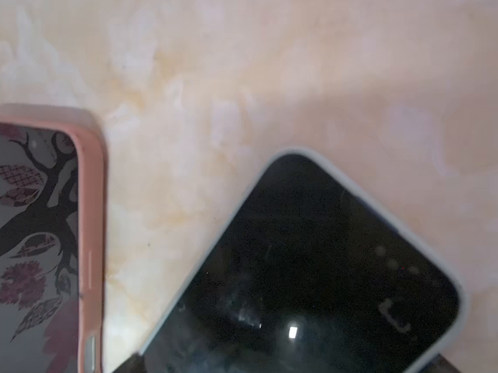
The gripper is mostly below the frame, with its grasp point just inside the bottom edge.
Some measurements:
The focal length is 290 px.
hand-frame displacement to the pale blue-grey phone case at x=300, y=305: 0.8 centimeters to the right; 1.4 centimeters up; 1.1 centimeters forward
